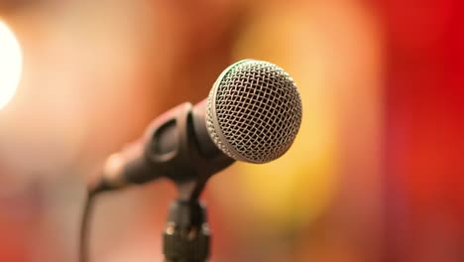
Is the camera closer to the spot at pixel (193, 218) than to the microphone mesh head at (254, 111)? Reply YES or NO. -> NO
Next: the spot at pixel (173, 221) or the microphone at (213, 129), which is closer to the camera? -> The microphone at (213, 129)
Would you say the spot at pixel (283, 119) or the spot at pixel (187, 126) is farther from the camera? -> The spot at pixel (187, 126)
Could you tell me how far apart the microphone at (213, 129) and the microphone mesh head at (254, 111) really are? [millimetres] -> 28 mm
Compute the norm of the vector from the spot at pixel (283, 119) to the spot at pixel (193, 218). [millimetres] -> 115 mm
Could you tell me how far apart the spot at pixel (187, 126) and the spot at pixel (173, 221) really are? [millimetres] -> 67 mm
